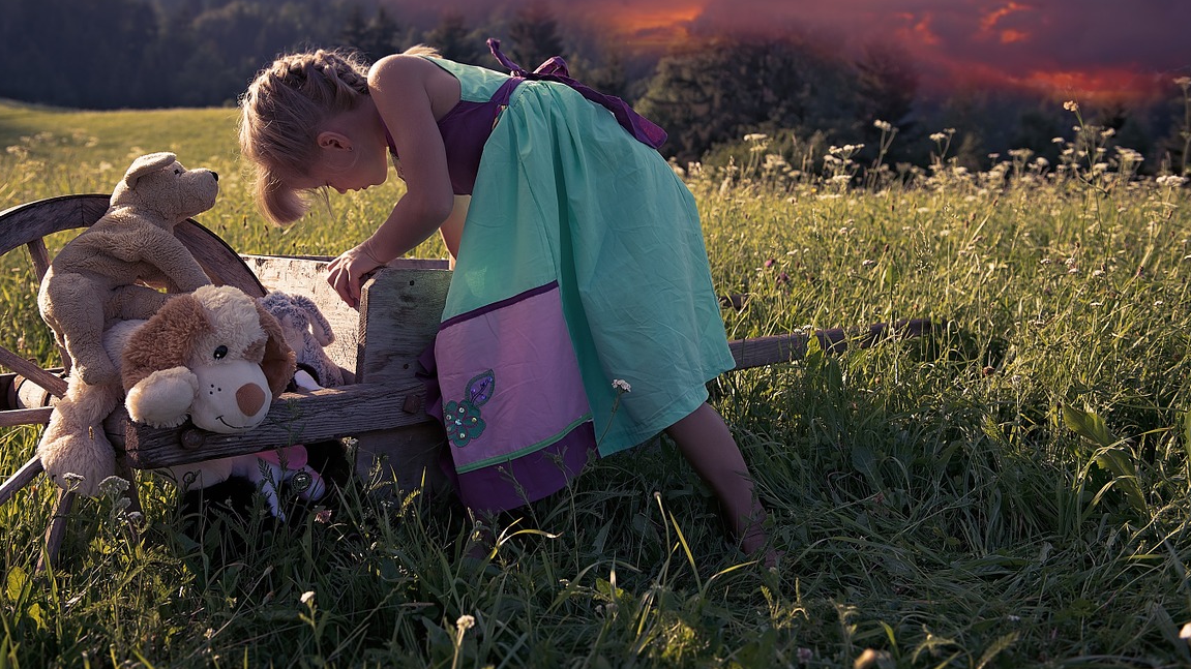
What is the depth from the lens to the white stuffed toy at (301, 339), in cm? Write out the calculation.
Edge pixels: (282, 291), (337, 387)
True span across the line of sight ≈ 31.5 cm
Apparent span = √((337 − 282)² + (387 − 291)²) = 111 px
Focal length ≈ 950 px
Distance from the camera = focal length × true span ÷ apparent span = 950 × 31.5 ÷ 111 = 269.6 cm
